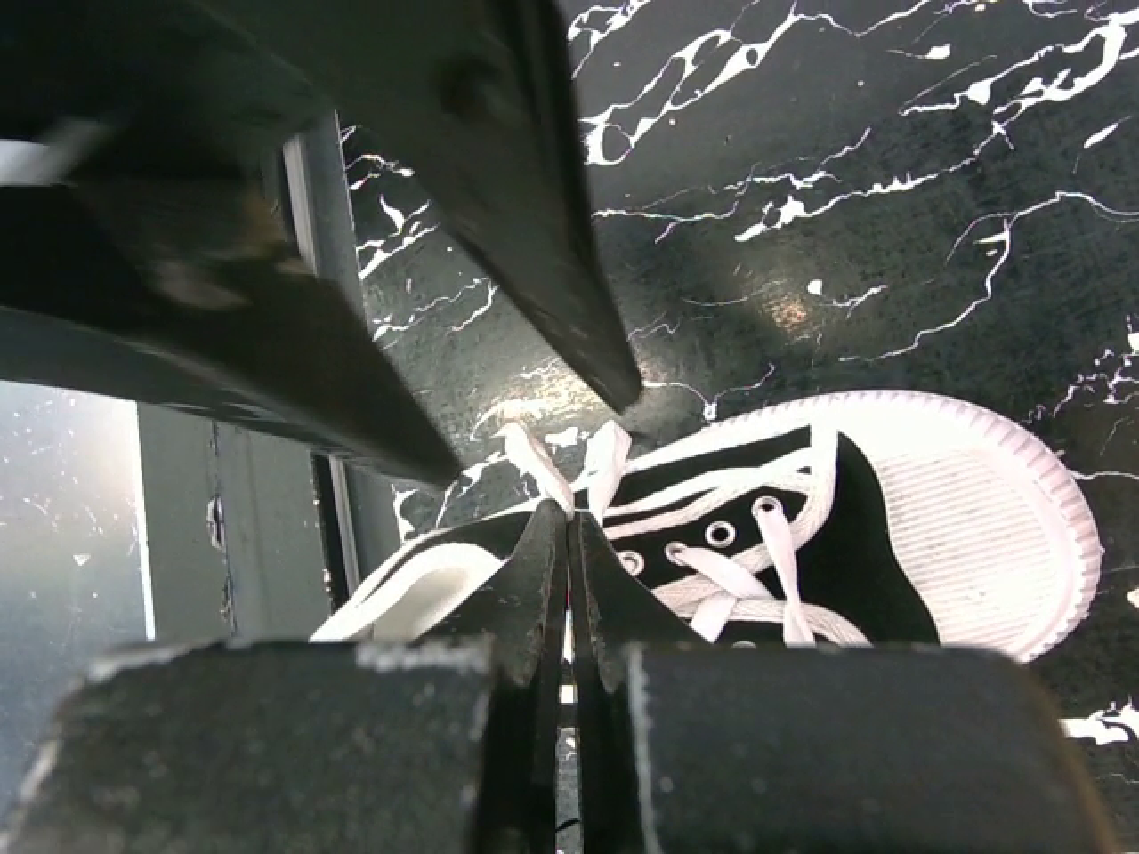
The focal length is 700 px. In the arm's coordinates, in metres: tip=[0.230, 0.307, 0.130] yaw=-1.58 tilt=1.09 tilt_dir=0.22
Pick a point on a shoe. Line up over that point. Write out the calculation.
Shoe: pixel (860, 516)
Spot straight below the gripper: (655, 532)
Error right in the image ≈ 0.057 m
Error up in the image ≈ 0.004 m
Image right, in the arm's axes = (cos(yaw), sin(yaw)) = (cos(-1.58), sin(-1.58)) = (-0.009, -1.000)
Image up, in the arm's axes = (-sin(yaw), cos(yaw)) = (1.000, -0.009)
Move = error right · image right + error up · image up = 0.057 · (-0.009, -1.000) + 0.004 · (1.000, -0.009) = (0.003, -0.057) m
Goal = tip + move = (0.230, 0.307) + (0.003, -0.057) = (0.233, 0.250) m
Length of the move = √(0.003² + (-0.057)²) = 0.057 m
Lined up to begin with (within 0.02 m)? 0.057 ≥ 0.02, so no
